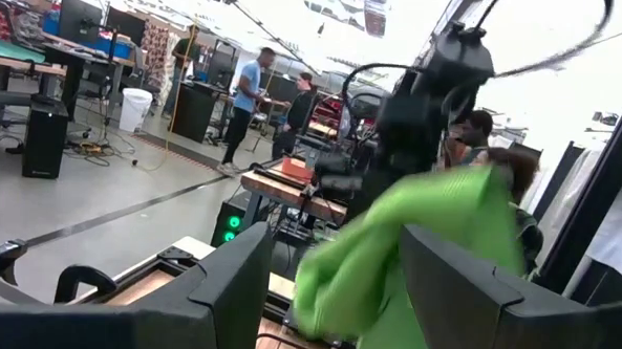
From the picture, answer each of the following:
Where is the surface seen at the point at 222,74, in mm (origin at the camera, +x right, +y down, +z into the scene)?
(-1428, -1615, 5523)

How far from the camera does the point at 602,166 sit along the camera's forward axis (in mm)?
566

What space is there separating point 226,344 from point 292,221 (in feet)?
9.37

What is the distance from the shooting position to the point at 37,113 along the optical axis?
272.8 centimetres

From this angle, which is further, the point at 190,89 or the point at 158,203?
the point at 190,89

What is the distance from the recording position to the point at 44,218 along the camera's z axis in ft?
7.68

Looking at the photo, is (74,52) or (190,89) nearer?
(74,52)

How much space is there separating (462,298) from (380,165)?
0.26 metres

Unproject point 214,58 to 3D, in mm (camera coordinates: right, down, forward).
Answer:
(-1551, -1871, 5472)

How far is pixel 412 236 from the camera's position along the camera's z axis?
9.4 cm

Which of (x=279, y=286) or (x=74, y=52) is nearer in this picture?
(x=279, y=286)

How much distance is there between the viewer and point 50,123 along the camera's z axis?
9.158 feet

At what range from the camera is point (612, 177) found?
1.845ft

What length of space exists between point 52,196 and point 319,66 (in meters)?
4.03

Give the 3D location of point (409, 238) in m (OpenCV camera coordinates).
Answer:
(0.028, 0.018, 0.096)

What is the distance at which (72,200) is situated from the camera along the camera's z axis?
270.1cm

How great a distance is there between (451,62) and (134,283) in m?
0.69

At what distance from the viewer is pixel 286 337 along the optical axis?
67.2 cm

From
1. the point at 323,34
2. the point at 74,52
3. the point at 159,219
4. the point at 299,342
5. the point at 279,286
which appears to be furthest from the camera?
the point at 323,34

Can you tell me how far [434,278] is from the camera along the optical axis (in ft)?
0.27

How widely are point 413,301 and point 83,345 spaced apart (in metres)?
0.08

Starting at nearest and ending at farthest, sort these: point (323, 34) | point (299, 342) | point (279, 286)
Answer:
point (299, 342)
point (279, 286)
point (323, 34)

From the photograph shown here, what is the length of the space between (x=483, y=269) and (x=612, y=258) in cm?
362.8
